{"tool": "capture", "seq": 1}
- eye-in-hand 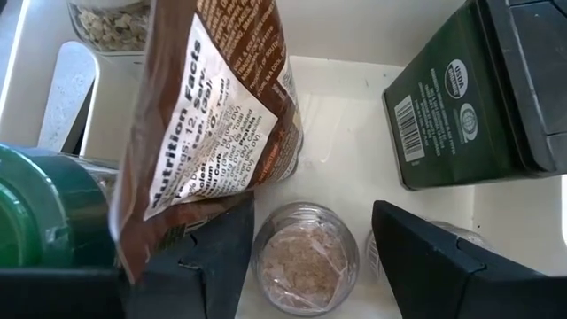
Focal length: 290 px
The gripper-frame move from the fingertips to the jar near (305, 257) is 0.00 meters to the left, 0.01 meters down and 0.02 meters back.
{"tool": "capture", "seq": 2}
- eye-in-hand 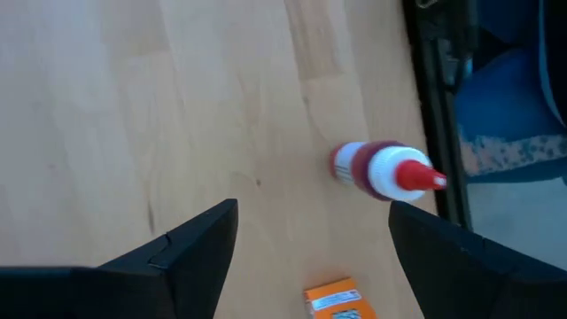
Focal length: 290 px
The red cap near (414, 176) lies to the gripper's right.
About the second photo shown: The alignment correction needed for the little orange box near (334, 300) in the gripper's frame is 0.03 meters to the right and 0.11 meters down.
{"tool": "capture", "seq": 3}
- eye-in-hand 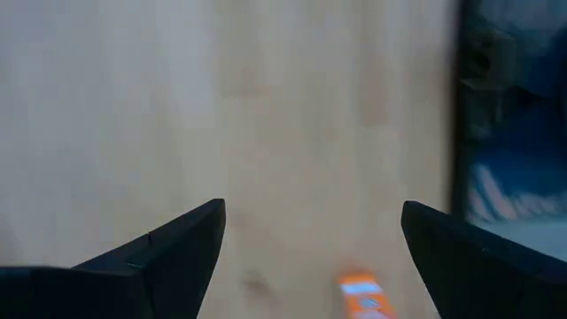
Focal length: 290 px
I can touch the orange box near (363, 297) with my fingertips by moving 0.07 meters to the right, 0.17 meters down and 0.13 meters forward.
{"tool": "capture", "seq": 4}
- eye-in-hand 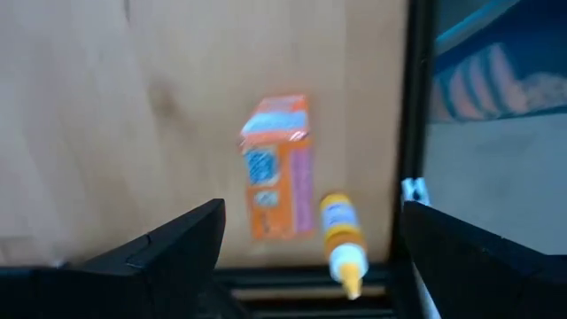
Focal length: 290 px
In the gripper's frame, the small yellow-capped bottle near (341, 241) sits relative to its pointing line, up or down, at 0.09 meters down.
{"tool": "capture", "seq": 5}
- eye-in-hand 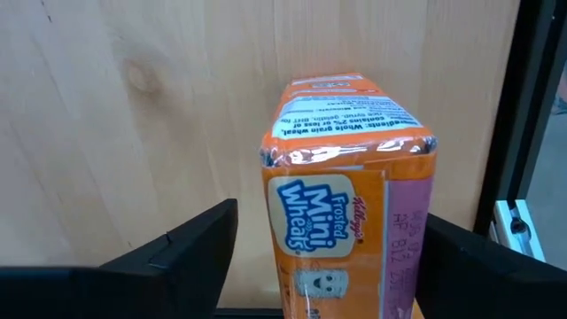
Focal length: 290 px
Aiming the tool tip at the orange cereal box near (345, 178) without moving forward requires 0.00 meters to the right and 0.03 meters up.
